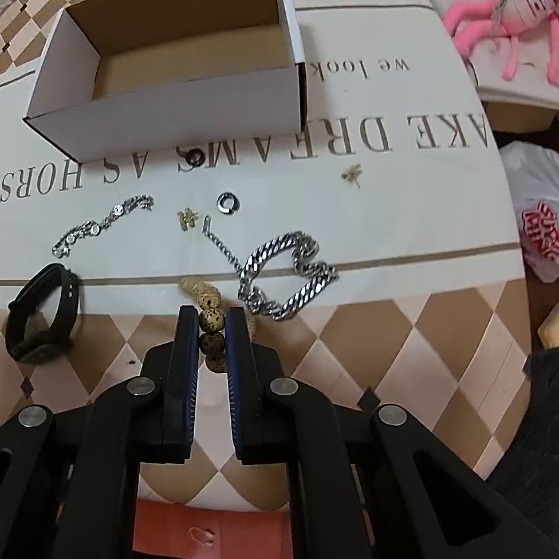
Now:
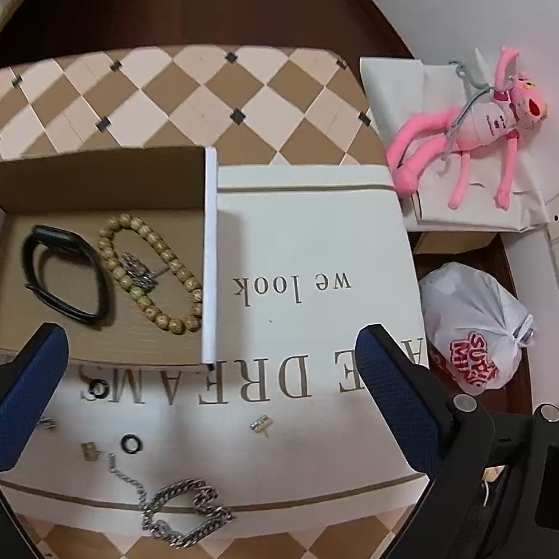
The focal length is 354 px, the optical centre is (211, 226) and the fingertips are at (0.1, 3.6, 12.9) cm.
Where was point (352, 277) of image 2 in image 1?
[409, 62]
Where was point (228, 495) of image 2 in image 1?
[327, 252]
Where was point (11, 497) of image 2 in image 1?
[95, 296]
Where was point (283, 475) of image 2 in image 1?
[379, 227]
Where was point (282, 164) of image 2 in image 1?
out of view
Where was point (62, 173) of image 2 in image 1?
[151, 0]
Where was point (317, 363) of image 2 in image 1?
[393, 123]
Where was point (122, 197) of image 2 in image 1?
[202, 20]
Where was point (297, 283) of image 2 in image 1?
[363, 65]
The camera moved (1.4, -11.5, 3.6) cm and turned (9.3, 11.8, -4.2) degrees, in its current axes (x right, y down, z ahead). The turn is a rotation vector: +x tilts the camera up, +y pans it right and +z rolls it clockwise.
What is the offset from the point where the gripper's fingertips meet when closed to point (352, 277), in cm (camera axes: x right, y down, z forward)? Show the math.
Match in image 1: (409, 62)
Lens distortion: too large to triangulate
Estimated depth ≈ 23.5 cm
Right of the camera ≈ 10.0 cm
Down from the camera ≈ 3.6 cm
From the fingertips = (right, down, depth) − fingertips = (10.0, 3.6, 23.5) − (0.1, 3.6, 12.9) = (9.9, 0.0, 10.6) cm
Between the fingers? no
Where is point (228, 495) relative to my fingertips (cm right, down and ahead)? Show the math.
Match in image 1: (327, 252)
Lens distortion: too large to triangulate
Estimated depth ≈ 17.3 cm
Right of the camera ≈ 1.1 cm
Down from the camera ≈ 16.7 cm
From the fingertips = (right, down, depth) − fingertips = (1.1, 16.7, 17.3) − (0.1, 3.6, 12.9) = (1.0, 13.1, 4.4) cm
Between the fingers? no
